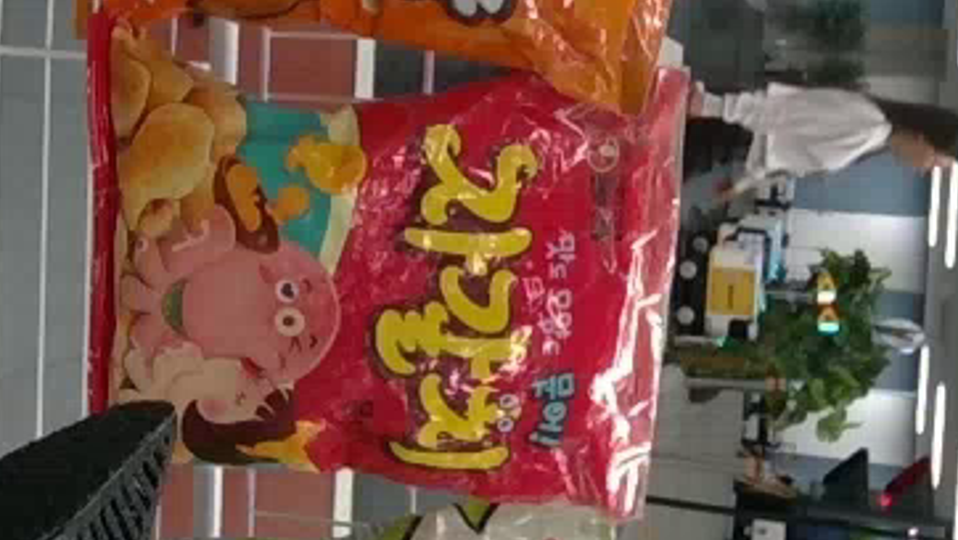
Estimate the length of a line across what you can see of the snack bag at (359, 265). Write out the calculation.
Physical size: about 20.9 cm
Edges: (97, 240), (666, 295)
Apparent size = sqrt((666 - 97)^2 + (295 - 240)^2) = 572 px
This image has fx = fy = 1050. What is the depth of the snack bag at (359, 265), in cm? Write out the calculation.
Distance = focal length * physical size / apparent size = 1050 * 20.9 / 572 = 38.4 cm
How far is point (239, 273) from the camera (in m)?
0.36
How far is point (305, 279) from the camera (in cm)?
35.9
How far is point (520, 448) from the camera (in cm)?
37.8
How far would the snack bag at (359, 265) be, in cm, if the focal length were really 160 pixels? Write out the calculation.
Distance = focal length * physical size / apparent size = 160 * 20.9 / 572 = 5.8 cm
